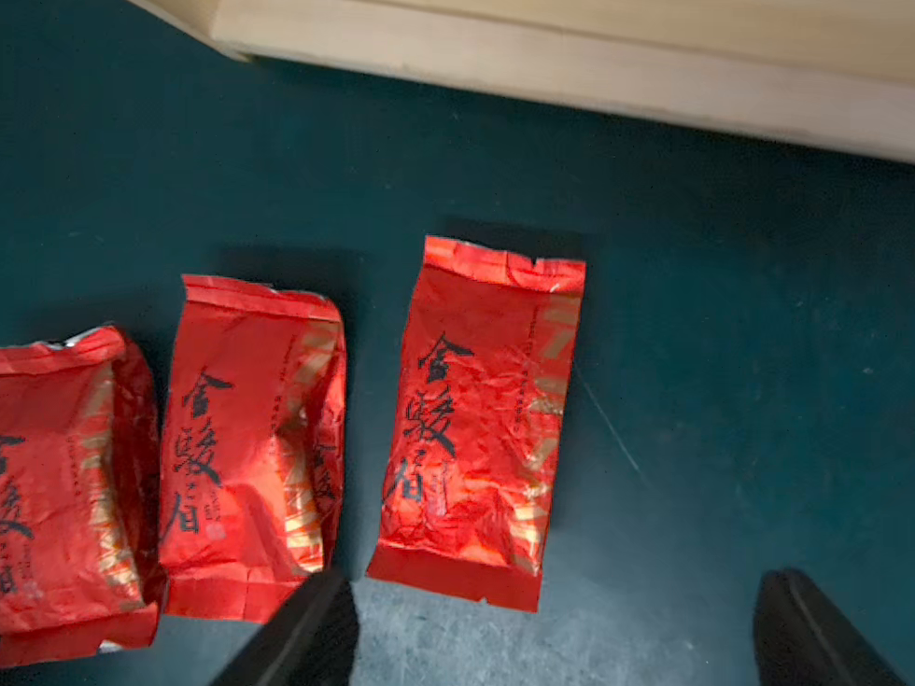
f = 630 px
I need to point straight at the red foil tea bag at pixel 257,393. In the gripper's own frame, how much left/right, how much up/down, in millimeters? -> Left by 91 millimeters, then down by 37 millimeters.
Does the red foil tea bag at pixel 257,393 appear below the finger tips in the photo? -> No.
